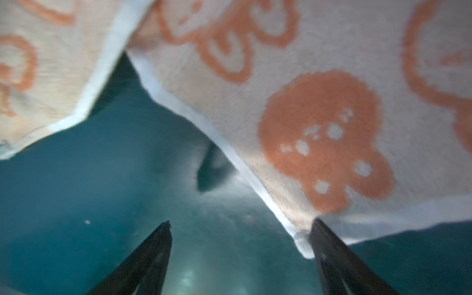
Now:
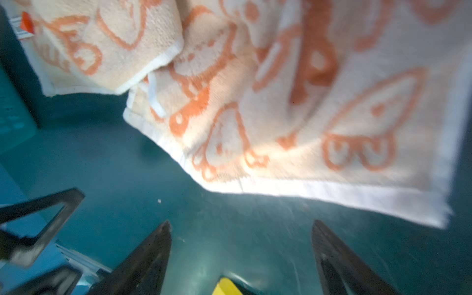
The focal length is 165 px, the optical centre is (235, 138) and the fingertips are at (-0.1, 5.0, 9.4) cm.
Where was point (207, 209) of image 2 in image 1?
[143, 228]
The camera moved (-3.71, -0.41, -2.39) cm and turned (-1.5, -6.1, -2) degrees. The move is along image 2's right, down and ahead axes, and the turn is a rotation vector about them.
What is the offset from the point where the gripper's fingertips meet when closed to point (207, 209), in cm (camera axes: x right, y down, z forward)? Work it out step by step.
In image 1: (143, 228)
Lens distortion: small
Without the rotation = (143, 228) rotated by (1.5, 6.1, 2) degrees = (163, 215)
Parallax in x = 163 - 207 = -44 px
Pixels from centre = 163 - 235 = -72 px
Depth = (focal length * move right - pixels from centre * move ahead) / parallax = (165 * (-3.71) - (-72) * (-2.39)) / (-44) = (-612.15 - 172.08) / (-44) = -784.23 / (-44) = 17.8 cm
Right of the camera ~ -3.1 cm
Down from the camera ~ 7.1 cm
From the fingertips = (right, down, depth) - fingertips = (-3.1, 7.1, 17.8) - (-0.1, 5.0, 9.4) = (-3.0, 2.1, 8.4) cm
Would closing now pinch that exact spot? no
